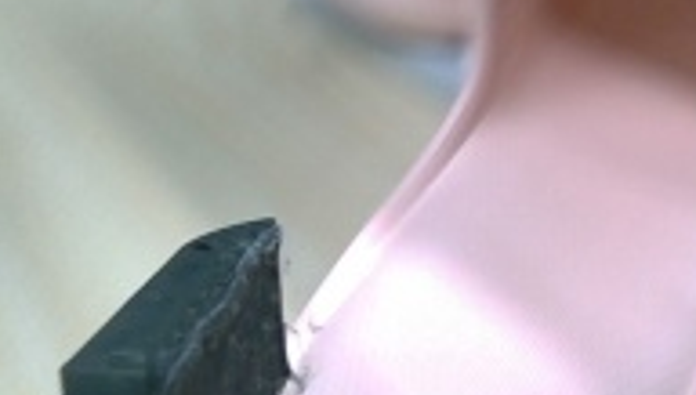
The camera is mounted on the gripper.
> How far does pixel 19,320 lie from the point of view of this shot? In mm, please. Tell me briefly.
About 213 millimetres from the camera.
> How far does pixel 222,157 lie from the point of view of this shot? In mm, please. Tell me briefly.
About 257 millimetres from the camera.
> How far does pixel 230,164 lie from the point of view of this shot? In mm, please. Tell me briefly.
About 253 millimetres from the camera.
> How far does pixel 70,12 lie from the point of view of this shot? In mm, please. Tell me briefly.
About 347 millimetres from the camera.
